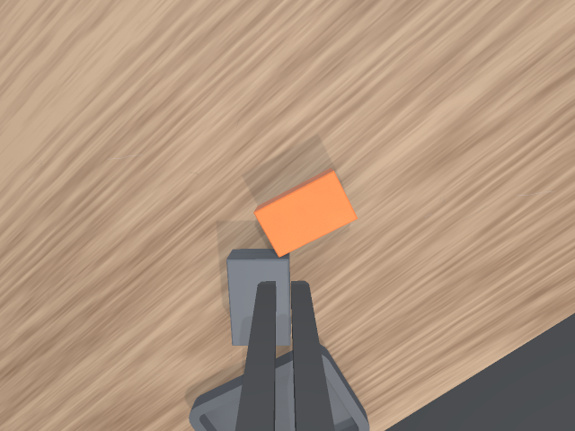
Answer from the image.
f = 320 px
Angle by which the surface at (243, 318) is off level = 0°
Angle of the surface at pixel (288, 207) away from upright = 90°
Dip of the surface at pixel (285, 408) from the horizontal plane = 0°
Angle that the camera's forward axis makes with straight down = 13°
